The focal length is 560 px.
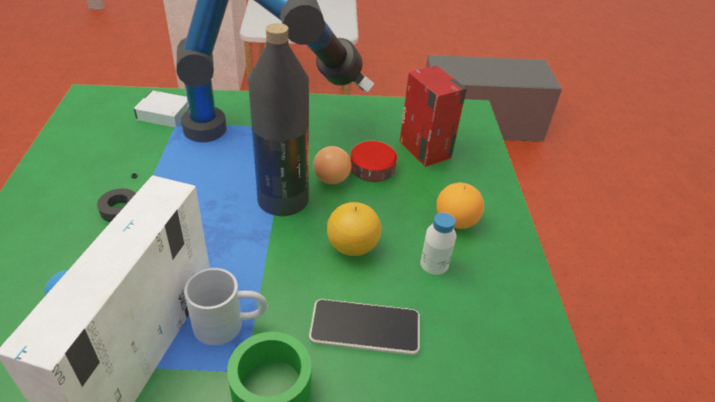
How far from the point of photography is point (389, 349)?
0.75 meters

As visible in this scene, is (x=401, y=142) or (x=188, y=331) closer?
(x=188, y=331)

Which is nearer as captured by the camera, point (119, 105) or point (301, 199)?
point (301, 199)

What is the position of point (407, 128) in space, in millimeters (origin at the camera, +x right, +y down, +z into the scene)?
(95, -137, 1063)

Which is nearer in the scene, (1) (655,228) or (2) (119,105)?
(2) (119,105)

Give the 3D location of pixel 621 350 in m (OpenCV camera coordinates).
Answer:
(0.786, 0.446, 1.686)

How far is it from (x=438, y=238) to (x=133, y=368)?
435 mm

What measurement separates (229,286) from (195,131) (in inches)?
15.91

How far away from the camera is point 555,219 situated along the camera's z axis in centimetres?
209.3

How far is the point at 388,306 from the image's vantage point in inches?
31.49

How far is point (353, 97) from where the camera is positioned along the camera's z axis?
121.7cm

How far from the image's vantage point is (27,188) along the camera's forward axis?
945mm

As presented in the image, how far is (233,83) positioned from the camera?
2562 mm

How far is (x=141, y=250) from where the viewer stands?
2.036 ft

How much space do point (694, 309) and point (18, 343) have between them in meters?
1.92

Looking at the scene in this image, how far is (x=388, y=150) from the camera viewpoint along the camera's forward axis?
102.7 cm

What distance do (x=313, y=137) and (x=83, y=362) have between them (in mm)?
644
